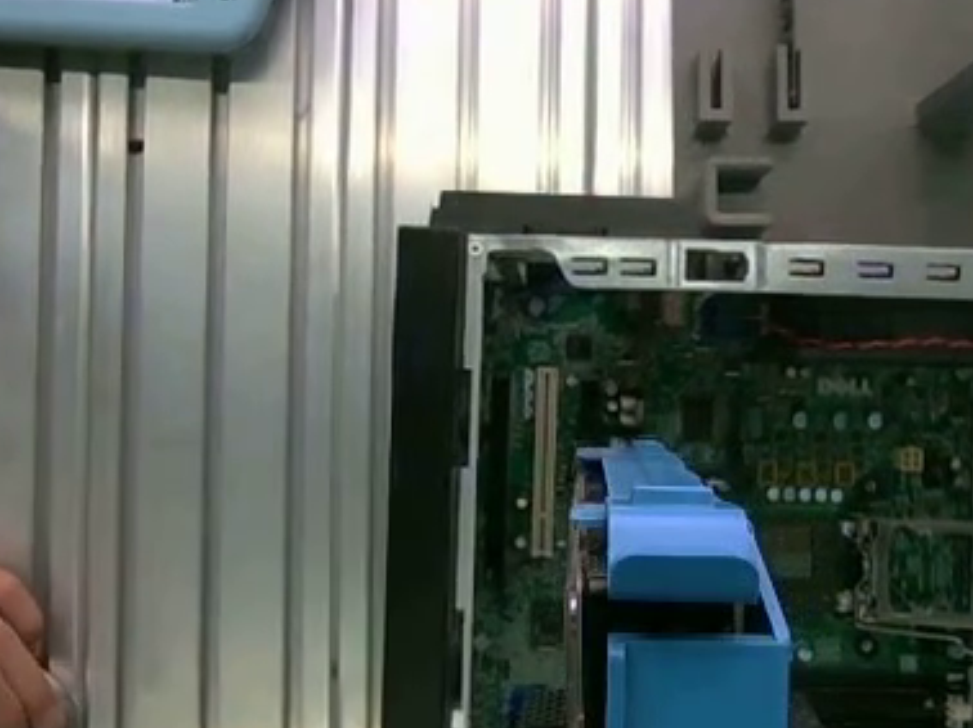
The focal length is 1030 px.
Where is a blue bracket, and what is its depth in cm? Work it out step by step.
Pixel: (696, 726)
Edges: (608, 664), (788, 648)
Apparent span = √((788 − 608)² + (664 − 648)²) = 181 px
Actual span ≈ 2.1 cm
Distance from the camera = focal length × actual span / apparent span = 1030 × 2.1 / 181 = 12.0 cm
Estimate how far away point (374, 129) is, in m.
0.496
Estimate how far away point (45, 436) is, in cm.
48.7
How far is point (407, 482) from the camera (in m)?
0.315
